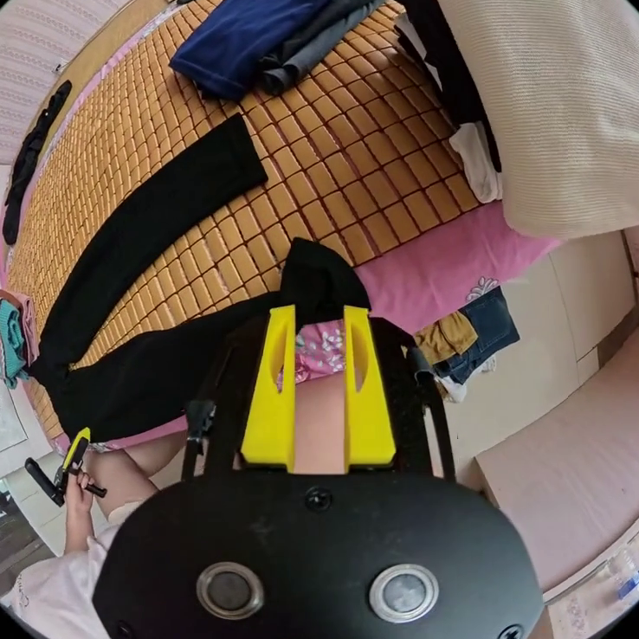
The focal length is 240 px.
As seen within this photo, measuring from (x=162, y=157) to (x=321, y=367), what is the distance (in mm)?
393

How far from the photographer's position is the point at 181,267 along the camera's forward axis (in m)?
0.292

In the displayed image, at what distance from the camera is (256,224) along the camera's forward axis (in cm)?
26.0

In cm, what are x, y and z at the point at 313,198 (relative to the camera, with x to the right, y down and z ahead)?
(-0.6, -13.1, 24.3)

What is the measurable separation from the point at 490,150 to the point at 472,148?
2.6 cm

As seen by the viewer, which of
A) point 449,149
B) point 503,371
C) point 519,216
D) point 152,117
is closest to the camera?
point 519,216

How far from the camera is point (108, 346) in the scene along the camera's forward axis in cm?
35.9

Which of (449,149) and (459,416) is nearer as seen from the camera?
(449,149)

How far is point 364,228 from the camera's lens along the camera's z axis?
0.783 feet

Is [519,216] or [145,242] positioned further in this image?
[145,242]

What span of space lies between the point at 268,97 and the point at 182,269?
0.851 feet

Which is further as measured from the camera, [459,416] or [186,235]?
[459,416]

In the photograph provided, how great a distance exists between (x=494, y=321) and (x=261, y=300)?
2.374ft

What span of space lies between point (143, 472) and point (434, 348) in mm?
952

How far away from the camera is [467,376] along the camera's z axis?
0.666m

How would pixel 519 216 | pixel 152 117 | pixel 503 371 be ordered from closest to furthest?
pixel 519 216 < pixel 152 117 < pixel 503 371

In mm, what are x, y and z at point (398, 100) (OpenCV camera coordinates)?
(92, -251, 199)

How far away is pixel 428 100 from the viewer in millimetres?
192

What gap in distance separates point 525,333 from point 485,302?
240mm

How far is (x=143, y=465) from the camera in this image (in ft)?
1.831

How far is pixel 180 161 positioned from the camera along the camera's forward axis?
25.4 cm

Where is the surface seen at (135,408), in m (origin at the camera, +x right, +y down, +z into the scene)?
(-0.329, 0.163, 0.346)

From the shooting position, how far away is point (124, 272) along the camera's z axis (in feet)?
0.996
